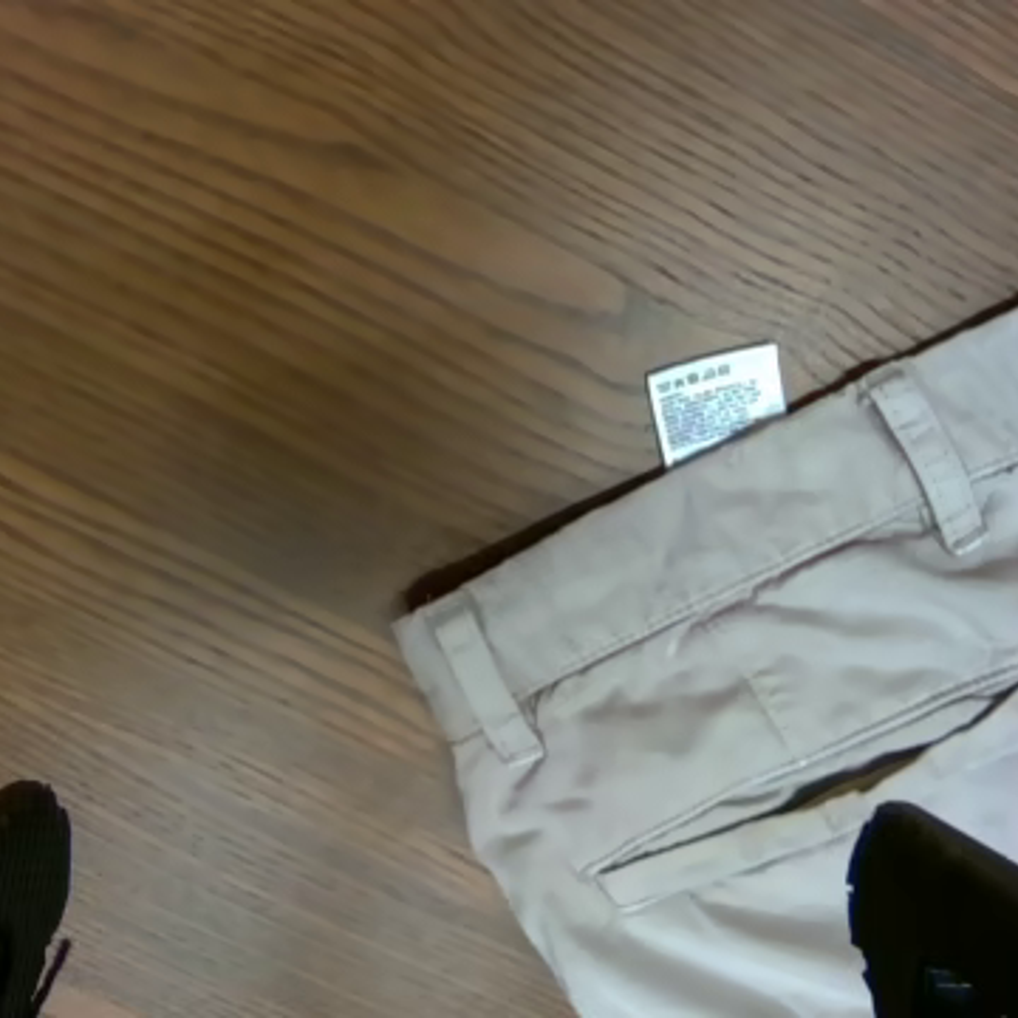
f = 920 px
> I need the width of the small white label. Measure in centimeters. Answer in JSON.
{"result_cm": 2.3}
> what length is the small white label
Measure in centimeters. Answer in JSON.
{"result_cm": 3.7}
